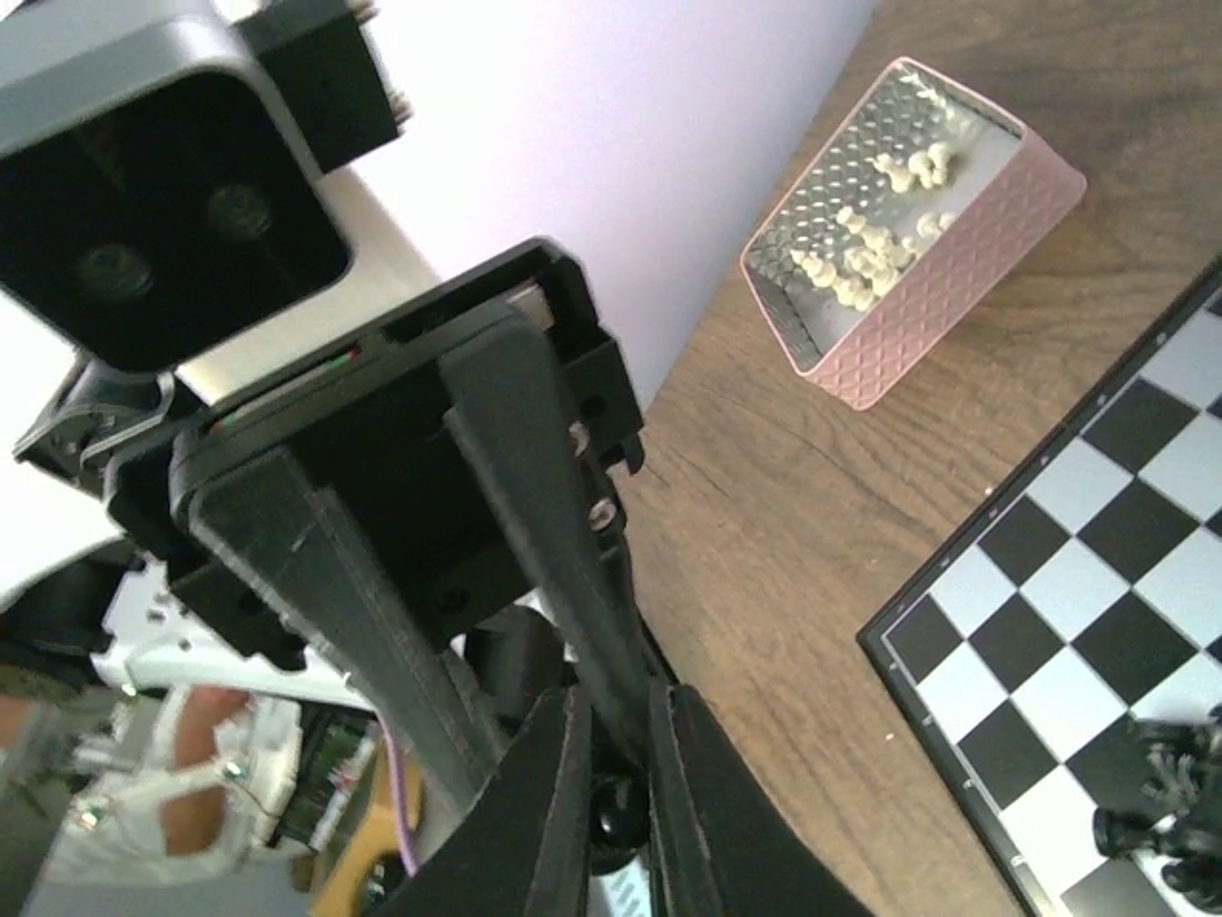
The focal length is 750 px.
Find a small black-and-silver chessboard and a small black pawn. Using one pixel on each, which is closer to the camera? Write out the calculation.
Small black-and-silver chessboard: at (1062, 621), depth ~ 29.3 cm
Small black pawn: at (1121, 831), depth ~ 24.2 cm
Comparison: 24.2 < 29.3
Closer: small black pawn
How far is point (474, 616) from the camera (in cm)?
17.2
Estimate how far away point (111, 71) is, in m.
0.09
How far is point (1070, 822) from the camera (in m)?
0.26
